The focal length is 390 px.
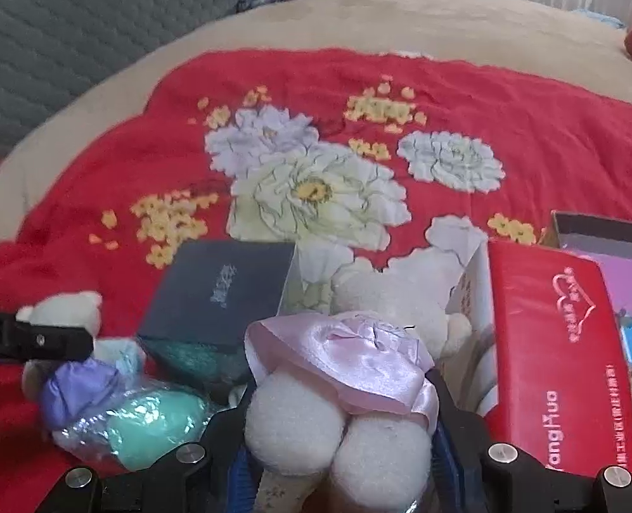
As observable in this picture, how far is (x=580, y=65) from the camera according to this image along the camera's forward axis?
616 millimetres

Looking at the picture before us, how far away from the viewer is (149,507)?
58 millimetres

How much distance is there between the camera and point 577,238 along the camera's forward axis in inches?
10.01

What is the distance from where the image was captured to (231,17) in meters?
0.97

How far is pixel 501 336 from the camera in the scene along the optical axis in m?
0.13

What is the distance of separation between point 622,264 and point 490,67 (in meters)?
0.42

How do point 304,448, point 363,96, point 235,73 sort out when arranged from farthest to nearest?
point 235,73, point 363,96, point 304,448

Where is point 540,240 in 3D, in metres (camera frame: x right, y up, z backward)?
(0.177, 0.015, -0.274)

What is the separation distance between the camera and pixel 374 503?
0.242 ft

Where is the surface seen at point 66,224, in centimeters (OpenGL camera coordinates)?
(-25.2, 3.5, -33.6)

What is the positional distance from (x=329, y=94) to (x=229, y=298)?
0.37 meters

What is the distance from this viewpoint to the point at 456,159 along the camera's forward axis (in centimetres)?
36.1

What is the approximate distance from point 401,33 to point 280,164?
1.774ft

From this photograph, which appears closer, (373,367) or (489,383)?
(373,367)

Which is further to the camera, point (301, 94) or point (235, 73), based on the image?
point (235, 73)

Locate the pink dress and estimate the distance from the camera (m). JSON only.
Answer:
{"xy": [340, 382], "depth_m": 0.089}

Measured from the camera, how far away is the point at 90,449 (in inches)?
6.77

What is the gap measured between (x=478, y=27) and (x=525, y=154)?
2.075 feet
